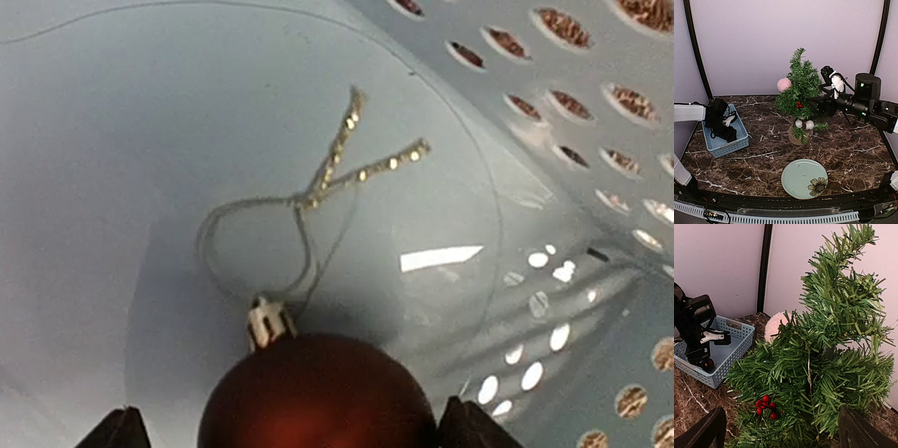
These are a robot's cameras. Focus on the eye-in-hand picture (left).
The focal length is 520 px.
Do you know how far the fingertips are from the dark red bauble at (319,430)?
~0.5 inches
